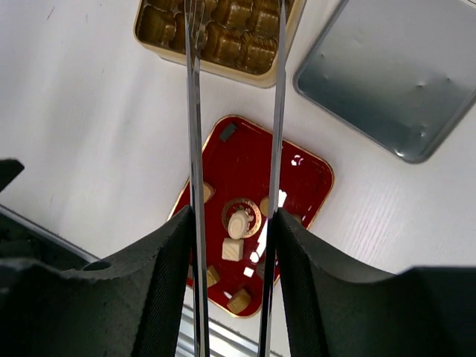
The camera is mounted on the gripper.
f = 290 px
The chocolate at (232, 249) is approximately 0.028 meters in width.
